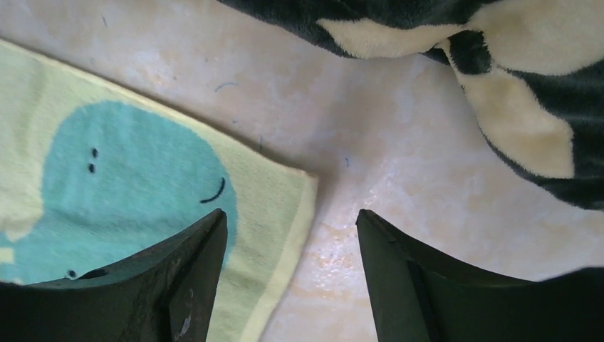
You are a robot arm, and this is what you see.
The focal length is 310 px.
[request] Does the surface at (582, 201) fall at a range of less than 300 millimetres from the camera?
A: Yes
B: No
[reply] A
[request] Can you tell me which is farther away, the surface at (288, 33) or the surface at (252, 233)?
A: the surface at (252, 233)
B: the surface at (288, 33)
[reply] A
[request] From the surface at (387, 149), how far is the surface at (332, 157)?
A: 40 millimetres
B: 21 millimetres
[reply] A
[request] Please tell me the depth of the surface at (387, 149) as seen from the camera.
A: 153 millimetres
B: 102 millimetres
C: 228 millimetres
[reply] C
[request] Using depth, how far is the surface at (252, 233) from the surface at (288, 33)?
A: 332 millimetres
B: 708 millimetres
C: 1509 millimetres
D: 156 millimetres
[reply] D
